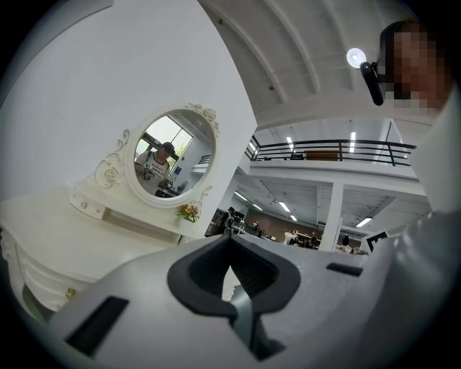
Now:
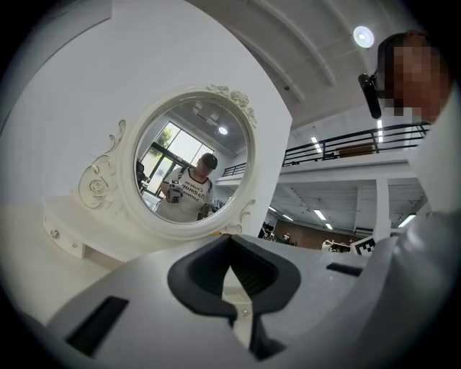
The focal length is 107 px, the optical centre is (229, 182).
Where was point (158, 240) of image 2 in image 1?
[149, 207]
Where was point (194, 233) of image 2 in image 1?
[171, 203]
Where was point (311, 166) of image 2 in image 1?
[279, 163]
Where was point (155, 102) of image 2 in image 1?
[149, 118]
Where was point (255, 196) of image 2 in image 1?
[212, 184]
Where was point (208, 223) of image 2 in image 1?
[180, 198]
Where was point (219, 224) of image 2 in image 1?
[187, 199]
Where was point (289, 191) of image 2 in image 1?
[258, 183]
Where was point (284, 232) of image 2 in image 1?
[254, 220]
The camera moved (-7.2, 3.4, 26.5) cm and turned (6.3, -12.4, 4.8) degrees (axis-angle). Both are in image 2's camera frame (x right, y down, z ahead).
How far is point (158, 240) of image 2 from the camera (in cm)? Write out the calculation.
In image 1: (149, 207)
Lens distortion: too large to triangulate
Estimated depth ~ 29.4 cm
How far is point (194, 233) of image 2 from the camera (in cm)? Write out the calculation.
In image 1: (171, 203)
Lens distortion: too large to triangulate
Estimated depth ~ 35.1 cm
